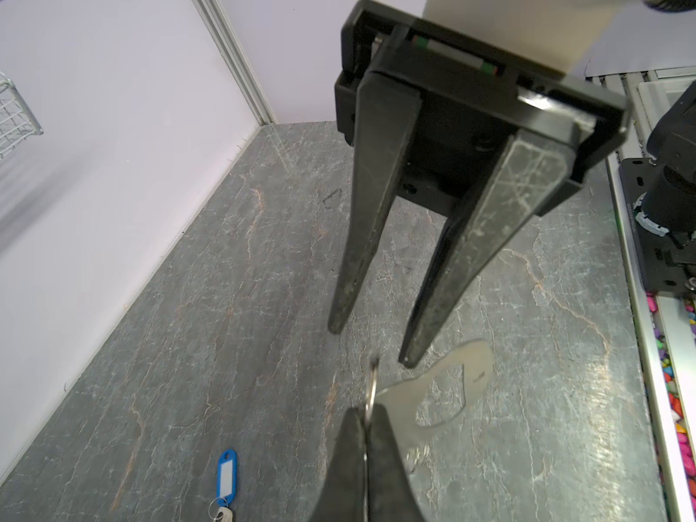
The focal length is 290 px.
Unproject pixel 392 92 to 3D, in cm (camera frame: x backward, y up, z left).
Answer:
(-9.5, 5.2, -1.5)

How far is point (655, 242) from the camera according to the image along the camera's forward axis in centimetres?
31.8

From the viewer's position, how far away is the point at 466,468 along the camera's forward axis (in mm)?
269

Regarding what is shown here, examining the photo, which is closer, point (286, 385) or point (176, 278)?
point (286, 385)

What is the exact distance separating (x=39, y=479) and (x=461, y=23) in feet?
2.04

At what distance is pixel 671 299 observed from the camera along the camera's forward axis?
293mm

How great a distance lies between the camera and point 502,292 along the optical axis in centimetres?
34.7

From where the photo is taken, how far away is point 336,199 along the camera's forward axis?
524mm

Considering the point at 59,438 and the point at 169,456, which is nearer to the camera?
the point at 169,456

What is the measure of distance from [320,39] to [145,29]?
31.6 cm

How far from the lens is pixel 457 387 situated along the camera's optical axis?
30.6cm

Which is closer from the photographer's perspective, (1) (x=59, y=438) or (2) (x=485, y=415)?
(2) (x=485, y=415)

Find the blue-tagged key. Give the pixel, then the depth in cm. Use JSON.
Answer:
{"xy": [227, 470], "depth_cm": 32.8}

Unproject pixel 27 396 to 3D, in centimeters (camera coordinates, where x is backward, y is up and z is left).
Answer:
(-44.5, -18.2, 46.0)

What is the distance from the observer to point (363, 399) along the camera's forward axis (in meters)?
0.33

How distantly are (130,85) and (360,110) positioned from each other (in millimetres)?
626

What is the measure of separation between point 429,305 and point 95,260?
606 millimetres

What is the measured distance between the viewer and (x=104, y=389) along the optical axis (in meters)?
0.44
